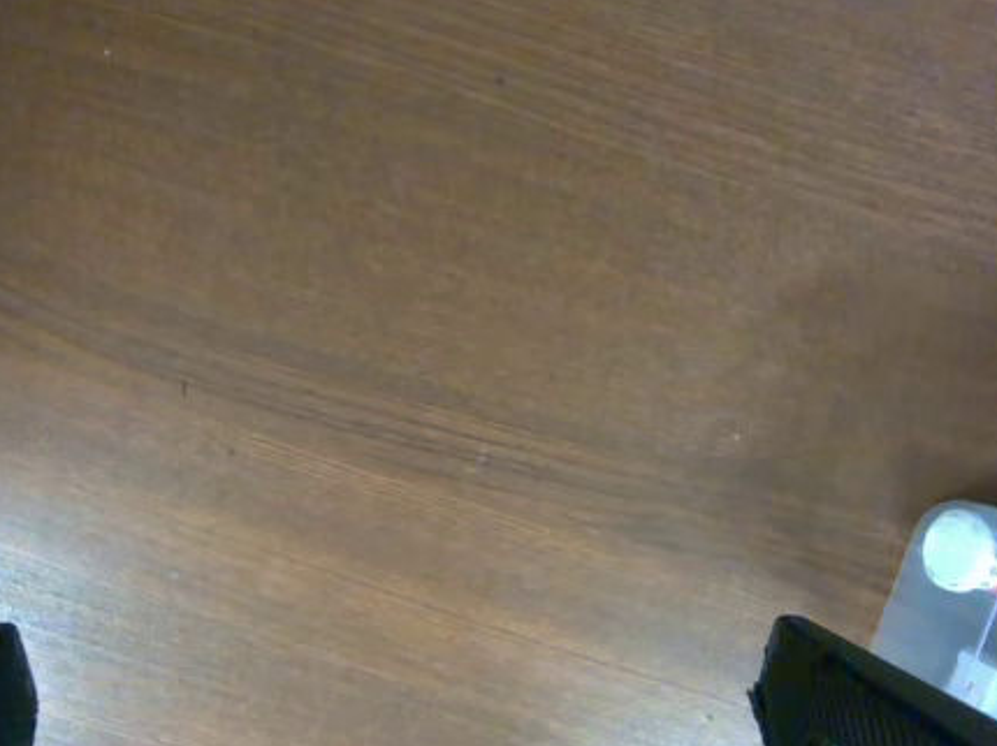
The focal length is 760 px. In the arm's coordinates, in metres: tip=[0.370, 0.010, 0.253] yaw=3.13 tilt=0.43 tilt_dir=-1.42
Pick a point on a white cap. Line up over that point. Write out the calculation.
White cap: at (965, 552)
Where the gripper would land: (442, 447)
Error right in the image ~ 0.219 m
Error up in the image ~ -0.036 m
Image right, in the arm's axes = (cos(yaw), sin(yaw)) = (cos(3.13), sin(3.13)) = (-1.000, 0.012)
Image up, in the arm's axes = (-sin(yaw), cos(yaw)) = (-0.012, -1.000)
Move = error right * image right + error up * image up = 0.219 * (-1.000, 0.012) + (-0.036) * (-0.012, -1.000) = (-0.219, 0.039) m
Target = tip + move = (0.370, 0.010) + (-0.219, 0.039) = (0.151, 0.049) m
Length of the move = sqrt((-0.219)**2 + 0.039**2) = 0.222 m
Lined up already (within 0.02 m)? 0.222 >= 0.02, so no
